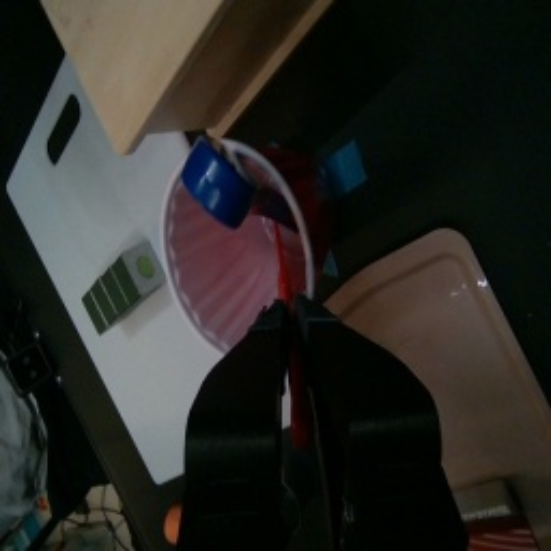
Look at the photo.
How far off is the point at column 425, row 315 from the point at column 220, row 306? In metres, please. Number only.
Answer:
0.155
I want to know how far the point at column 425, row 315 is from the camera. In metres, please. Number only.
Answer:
0.259
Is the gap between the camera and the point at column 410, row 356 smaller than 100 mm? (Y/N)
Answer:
N.
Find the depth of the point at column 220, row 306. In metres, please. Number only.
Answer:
0.225
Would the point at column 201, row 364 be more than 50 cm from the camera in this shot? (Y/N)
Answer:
N.
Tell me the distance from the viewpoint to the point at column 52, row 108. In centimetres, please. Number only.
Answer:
37.1
